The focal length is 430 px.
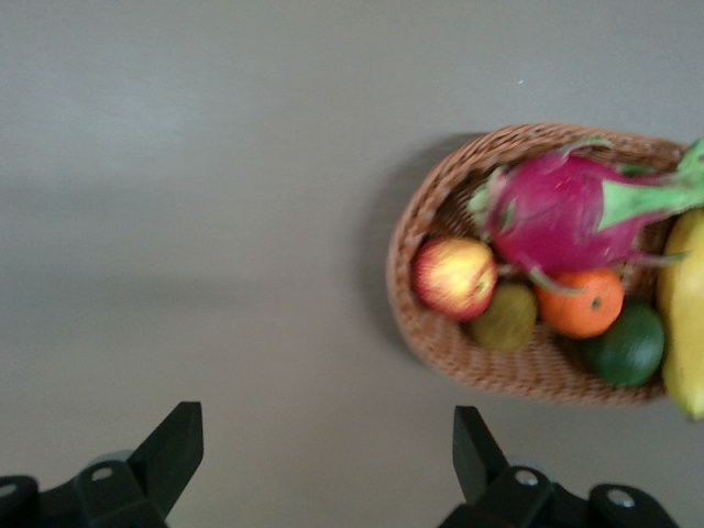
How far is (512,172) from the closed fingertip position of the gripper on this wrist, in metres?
0.27

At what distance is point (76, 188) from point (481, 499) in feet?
1.47

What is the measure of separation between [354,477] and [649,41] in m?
0.53

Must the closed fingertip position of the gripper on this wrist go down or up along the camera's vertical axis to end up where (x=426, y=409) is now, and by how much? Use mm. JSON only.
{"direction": "down", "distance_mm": 94}

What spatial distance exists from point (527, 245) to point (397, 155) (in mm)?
149

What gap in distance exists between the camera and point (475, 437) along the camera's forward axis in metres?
0.13

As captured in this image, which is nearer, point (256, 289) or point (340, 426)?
point (256, 289)

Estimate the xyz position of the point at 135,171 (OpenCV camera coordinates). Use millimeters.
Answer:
(-209, -93, 403)

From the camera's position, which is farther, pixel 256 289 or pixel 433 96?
pixel 256 289

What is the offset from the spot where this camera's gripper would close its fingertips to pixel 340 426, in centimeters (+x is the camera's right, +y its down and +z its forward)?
(-0.6, 11.4, 31.1)

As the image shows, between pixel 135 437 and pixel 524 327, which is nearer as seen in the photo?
pixel 524 327

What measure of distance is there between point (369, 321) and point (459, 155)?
192mm

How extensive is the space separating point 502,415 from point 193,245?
379 mm

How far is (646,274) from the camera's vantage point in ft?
1.31

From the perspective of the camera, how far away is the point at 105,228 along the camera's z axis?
41.5cm

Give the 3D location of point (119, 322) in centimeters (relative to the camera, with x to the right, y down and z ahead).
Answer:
(-24.5, 5.6, 43.9)

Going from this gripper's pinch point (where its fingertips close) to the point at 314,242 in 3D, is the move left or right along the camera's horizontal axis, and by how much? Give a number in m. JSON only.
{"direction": "left", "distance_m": 0.031}

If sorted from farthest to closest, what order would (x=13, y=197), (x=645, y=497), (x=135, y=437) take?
(x=135, y=437)
(x=13, y=197)
(x=645, y=497)

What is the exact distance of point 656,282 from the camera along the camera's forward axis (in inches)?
15.50

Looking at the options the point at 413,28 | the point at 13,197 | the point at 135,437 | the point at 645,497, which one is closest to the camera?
the point at 645,497

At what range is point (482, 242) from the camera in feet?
1.23

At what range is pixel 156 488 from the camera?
11.7 cm

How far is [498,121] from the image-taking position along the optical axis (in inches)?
15.66

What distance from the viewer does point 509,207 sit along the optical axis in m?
0.33

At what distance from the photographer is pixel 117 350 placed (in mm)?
447

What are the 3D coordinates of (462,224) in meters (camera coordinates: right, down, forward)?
(0.096, -0.039, 0.381)

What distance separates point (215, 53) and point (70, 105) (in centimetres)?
14.2
